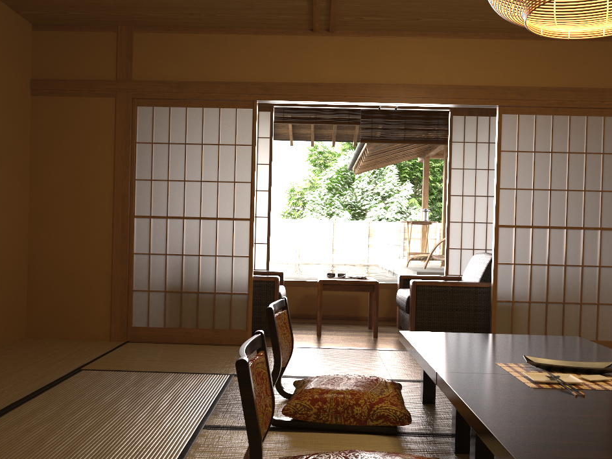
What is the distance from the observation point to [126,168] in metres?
4.56

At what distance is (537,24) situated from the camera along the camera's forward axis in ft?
7.96

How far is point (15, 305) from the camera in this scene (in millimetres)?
4391

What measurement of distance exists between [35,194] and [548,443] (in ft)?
14.0

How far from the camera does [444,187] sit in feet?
29.5

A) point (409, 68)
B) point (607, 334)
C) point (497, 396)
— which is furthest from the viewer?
point (607, 334)

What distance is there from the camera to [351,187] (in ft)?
59.1

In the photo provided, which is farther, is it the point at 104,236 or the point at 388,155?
the point at 388,155

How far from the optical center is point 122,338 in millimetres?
4539

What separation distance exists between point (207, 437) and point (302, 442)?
40 centimetres

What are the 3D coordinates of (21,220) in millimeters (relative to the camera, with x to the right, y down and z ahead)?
(-2216, -68, 4473)

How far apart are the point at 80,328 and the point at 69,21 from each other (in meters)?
2.41

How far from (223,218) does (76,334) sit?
1.50 metres

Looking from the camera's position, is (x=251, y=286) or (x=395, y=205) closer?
(x=251, y=286)

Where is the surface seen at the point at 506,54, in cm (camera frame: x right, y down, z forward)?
(156, -137, 453)

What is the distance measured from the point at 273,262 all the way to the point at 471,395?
9.83 meters

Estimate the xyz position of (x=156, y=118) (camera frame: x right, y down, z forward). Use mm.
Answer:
(-2170, -1612, 8380)

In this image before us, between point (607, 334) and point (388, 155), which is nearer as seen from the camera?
point (607, 334)

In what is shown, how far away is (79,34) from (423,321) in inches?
143

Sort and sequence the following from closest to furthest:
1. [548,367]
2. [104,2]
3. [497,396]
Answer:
[497,396] < [548,367] < [104,2]

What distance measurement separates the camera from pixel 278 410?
2.84 m

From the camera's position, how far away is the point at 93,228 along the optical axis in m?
4.56

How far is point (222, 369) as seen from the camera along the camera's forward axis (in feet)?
12.1
